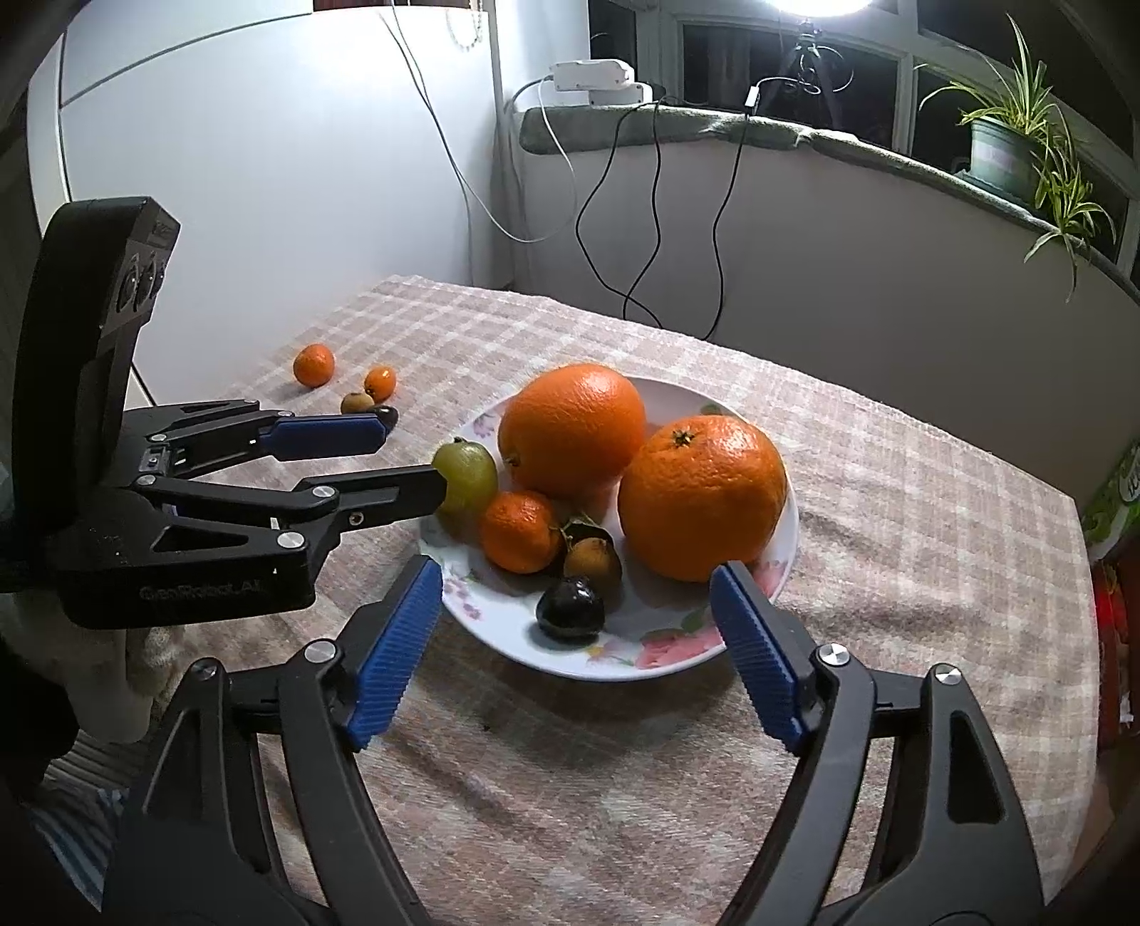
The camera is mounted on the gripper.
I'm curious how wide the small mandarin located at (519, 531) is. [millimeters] 36
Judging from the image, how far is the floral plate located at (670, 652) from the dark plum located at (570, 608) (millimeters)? 41
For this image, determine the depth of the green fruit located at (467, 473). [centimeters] 19
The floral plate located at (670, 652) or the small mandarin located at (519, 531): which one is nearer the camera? floral plate
